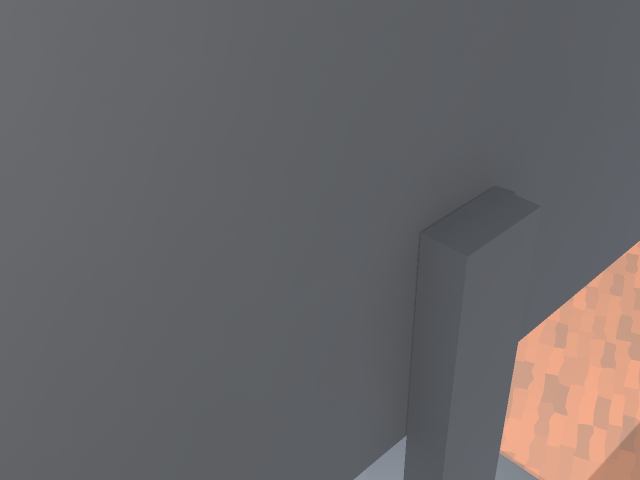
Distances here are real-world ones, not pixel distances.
Input: How far from pixel column 130, row 445 is pixel column 613, row 91?
Output: The real-world distance between pixel column 613, row 91 and pixel column 130, row 445 is approximately 313 millimetres.
Input: Estimate the camera's range to pixel column 457, row 468.
Output: The distance between the lens and pixel column 457, row 468 is 418 millimetres.
Input: Pixel column 492, row 101 is how far from the camera?
Output: Looking through the camera, pixel column 492, row 101 is about 345 millimetres away.
Input: When you look at this photo, can you tell me which of the two, pixel column 613, row 91 or pixel column 130, row 445, is positioned farther away from the camera that took it?
Output: Of the two, pixel column 613, row 91 and pixel column 130, row 445, the farther is pixel column 613, row 91.
